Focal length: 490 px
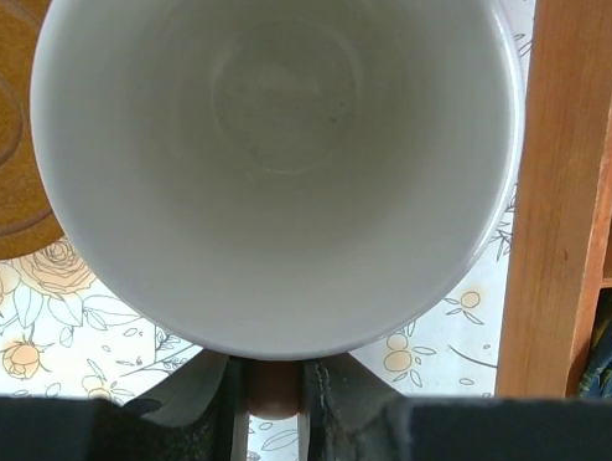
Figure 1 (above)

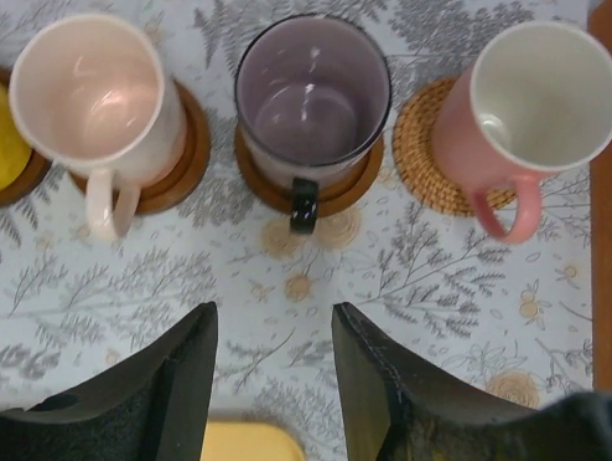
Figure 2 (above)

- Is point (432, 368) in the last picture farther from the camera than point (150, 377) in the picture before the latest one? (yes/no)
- no
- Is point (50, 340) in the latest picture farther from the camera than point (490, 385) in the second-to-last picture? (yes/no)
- yes
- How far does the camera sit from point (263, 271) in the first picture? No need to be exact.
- ~10 cm
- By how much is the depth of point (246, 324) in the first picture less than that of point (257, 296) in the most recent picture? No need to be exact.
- 26 cm
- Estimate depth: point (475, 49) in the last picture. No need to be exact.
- ~38 cm
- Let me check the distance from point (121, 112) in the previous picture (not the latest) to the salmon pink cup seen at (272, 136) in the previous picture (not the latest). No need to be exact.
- ~6 cm
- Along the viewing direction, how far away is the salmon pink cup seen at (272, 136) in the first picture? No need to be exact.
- ~14 cm
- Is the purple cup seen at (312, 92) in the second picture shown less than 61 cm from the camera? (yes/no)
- yes
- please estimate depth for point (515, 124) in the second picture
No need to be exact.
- ~35 cm
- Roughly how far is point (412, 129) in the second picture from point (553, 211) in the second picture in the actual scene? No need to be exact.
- ~12 cm
